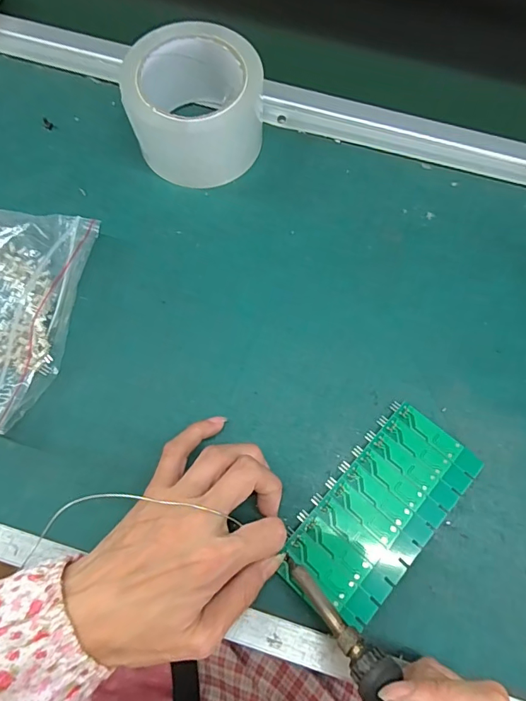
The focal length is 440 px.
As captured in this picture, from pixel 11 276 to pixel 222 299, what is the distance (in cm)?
16.3

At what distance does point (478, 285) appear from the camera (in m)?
0.341

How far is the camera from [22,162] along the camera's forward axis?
1.216ft

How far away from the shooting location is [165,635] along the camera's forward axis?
0.219 metres

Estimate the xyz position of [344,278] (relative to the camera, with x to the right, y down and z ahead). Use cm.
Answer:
(6.3, -5.5, 33.5)

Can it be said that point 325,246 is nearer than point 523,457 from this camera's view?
No

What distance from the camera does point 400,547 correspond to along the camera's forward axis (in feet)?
0.881

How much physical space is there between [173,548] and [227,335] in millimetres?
150

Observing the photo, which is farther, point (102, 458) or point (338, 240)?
point (338, 240)

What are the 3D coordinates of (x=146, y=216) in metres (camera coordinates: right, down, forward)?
(-0.096, -0.110, 0.358)

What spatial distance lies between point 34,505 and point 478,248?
37.6cm

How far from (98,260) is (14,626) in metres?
0.233

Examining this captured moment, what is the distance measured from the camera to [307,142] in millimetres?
383

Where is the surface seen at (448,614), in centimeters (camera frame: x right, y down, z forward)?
(11.3, 16.1, 26.6)

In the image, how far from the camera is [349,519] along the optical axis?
0.276 m

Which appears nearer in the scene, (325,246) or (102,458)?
(102,458)

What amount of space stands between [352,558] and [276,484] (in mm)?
65

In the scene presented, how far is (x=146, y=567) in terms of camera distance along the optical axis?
229 millimetres

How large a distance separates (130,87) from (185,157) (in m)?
0.060

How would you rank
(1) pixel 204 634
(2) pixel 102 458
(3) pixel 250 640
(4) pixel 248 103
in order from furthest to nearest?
(4) pixel 248 103, (2) pixel 102 458, (3) pixel 250 640, (1) pixel 204 634

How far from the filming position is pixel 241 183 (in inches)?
14.51

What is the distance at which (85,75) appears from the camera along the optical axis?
0.404 m

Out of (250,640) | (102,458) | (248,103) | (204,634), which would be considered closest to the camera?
(204,634)
